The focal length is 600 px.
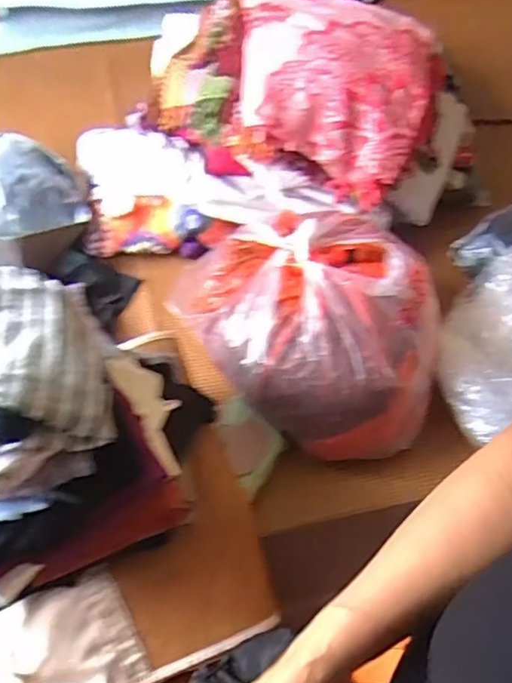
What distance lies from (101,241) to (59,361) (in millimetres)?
677

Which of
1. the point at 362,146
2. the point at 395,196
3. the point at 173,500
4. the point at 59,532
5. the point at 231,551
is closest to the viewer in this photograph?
the point at 59,532

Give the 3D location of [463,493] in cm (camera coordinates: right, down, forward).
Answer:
(14.7, 10.8, 40.8)

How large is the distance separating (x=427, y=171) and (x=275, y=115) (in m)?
0.346

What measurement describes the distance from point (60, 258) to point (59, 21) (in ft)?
2.871

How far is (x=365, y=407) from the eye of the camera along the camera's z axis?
2.830ft

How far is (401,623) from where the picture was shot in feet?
1.291

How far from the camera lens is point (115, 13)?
1.696 m

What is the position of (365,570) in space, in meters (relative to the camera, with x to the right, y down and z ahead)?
(0.080, 0.166, 0.419)

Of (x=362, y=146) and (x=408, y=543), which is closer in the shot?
(x=408, y=543)

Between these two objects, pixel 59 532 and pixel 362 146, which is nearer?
pixel 59 532

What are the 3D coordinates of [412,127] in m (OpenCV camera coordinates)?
(0.276, -0.371, 1.058)

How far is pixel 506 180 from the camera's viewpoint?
1523mm

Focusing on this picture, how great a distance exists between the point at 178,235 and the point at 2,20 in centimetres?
102.6

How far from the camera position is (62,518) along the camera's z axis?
1.946 feet

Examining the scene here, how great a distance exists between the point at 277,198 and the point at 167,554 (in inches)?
27.22

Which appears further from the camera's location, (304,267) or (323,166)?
(323,166)

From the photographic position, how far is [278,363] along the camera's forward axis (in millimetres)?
866

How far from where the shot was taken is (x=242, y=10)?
1227 millimetres

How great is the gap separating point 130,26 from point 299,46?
2.991 ft

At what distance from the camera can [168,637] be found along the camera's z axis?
0.741 metres

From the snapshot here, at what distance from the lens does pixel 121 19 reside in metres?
1.718

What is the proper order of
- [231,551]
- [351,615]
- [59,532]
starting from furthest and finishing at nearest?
[231,551] > [59,532] > [351,615]
